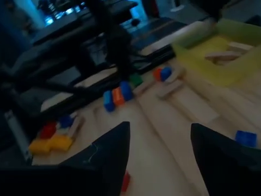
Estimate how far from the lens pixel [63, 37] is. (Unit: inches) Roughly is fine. 34 in
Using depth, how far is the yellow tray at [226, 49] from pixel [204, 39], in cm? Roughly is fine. 11 cm
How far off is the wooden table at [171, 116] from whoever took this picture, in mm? 424 mm
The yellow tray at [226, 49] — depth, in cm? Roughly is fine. 53 cm
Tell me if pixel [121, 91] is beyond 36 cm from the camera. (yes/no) yes
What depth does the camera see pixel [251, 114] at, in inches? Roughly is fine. 13 in
